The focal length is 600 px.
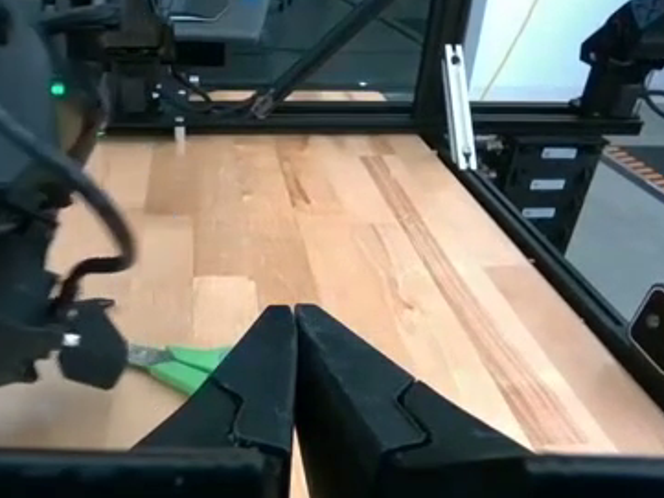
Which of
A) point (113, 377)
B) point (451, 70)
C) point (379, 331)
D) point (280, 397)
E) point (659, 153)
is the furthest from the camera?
point (659, 153)

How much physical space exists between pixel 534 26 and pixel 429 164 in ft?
8.162

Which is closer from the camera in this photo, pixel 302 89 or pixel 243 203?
pixel 243 203

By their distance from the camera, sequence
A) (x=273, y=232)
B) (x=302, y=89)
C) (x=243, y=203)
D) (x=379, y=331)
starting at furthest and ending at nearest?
(x=302, y=89), (x=243, y=203), (x=273, y=232), (x=379, y=331)

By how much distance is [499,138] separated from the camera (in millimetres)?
789

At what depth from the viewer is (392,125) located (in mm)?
759

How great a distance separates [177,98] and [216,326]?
0.404m

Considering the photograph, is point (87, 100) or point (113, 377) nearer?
point (87, 100)

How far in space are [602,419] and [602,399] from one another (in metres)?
0.018

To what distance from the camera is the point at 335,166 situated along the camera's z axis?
2.174ft

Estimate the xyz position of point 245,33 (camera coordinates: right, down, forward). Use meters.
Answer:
(-0.140, -0.345, 0.936)

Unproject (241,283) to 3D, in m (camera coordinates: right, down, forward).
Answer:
(-0.070, 0.027, 0.452)

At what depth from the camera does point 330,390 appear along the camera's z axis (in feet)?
0.253

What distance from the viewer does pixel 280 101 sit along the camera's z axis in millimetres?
742

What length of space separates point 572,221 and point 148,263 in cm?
61.6

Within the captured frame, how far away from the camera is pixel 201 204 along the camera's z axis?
0.554 metres

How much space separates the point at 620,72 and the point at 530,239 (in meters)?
0.349

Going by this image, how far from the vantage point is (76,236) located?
1.592 feet

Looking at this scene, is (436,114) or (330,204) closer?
(330,204)

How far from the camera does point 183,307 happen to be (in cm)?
41.9

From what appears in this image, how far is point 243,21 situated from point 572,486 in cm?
105.3

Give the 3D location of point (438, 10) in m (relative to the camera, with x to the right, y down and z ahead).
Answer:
(0.118, -0.270, 0.690)

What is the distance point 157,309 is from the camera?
1.355 ft
